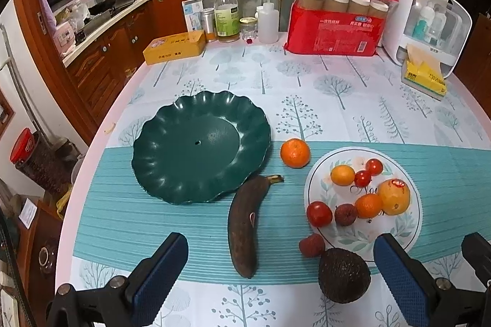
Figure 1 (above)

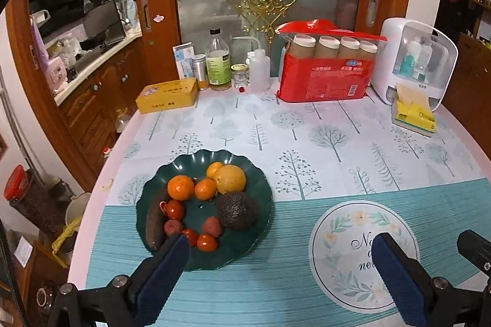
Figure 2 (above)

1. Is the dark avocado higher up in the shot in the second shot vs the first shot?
yes
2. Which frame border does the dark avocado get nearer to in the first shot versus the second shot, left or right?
right
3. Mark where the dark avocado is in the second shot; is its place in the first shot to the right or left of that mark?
right
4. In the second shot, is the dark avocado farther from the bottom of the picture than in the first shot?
yes
